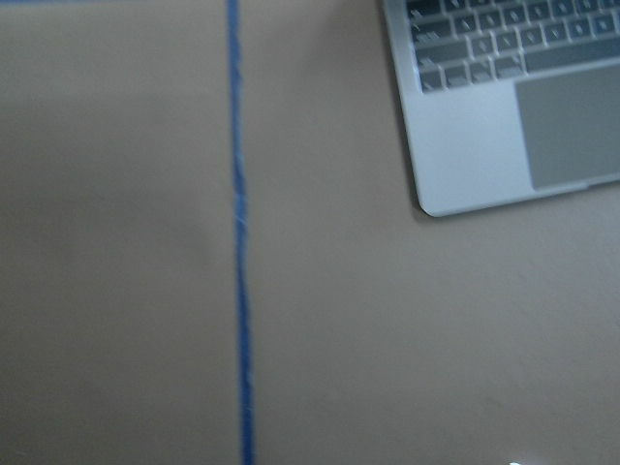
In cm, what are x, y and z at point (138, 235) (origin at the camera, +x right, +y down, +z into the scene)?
(-13.0, 0.1, 33.9)

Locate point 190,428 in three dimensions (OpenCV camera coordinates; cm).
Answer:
(-9.0, 14.5, 33.7)

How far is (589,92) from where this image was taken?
0.341 m

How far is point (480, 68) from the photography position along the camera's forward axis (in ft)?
1.107

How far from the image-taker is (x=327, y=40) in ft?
1.126

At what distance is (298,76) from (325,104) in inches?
1.17

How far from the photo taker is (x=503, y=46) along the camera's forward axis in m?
0.337

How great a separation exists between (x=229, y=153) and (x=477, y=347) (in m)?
0.238

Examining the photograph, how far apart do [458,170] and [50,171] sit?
30.7 centimetres

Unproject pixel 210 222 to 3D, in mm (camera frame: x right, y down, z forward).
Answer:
(-75, -10, 340)

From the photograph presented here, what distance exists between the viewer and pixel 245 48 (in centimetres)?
34.2

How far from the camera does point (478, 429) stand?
341 mm

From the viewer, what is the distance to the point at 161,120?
0.340 metres

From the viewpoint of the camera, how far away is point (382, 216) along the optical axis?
1.117ft

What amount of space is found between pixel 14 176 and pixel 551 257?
41.1 cm

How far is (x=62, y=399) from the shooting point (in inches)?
13.25

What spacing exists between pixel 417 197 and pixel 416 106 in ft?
0.223

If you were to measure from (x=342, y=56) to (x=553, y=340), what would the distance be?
270mm
